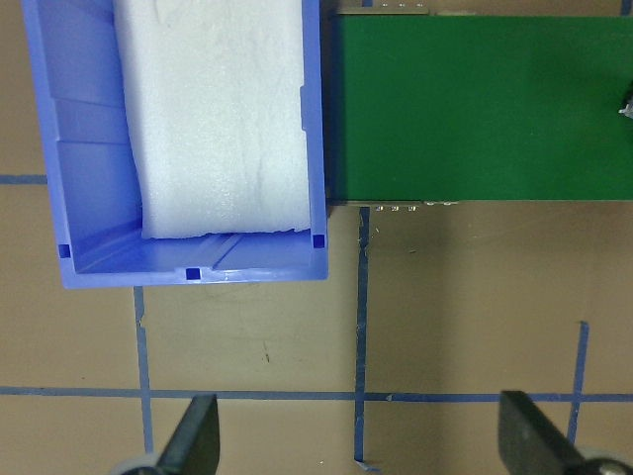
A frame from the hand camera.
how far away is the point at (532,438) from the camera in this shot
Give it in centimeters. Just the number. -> 12
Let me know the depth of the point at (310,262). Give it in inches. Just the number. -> 14
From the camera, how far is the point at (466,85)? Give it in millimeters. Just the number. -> 385
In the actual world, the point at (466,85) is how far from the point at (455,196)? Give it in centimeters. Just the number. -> 9
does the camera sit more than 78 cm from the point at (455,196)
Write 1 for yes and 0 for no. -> 0
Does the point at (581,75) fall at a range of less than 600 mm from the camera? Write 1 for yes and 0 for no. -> 1
